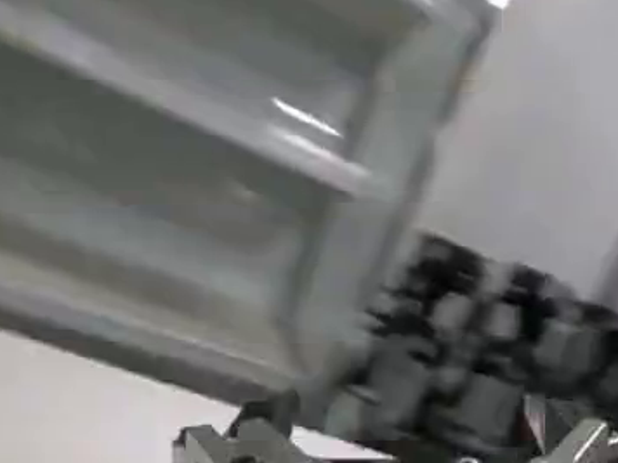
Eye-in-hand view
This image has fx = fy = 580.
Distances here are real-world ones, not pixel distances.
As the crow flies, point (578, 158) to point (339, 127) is 0.874 m.
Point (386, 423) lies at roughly 1.167 m from the camera.
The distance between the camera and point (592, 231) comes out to 1.820 m.
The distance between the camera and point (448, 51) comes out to 0.976 m.
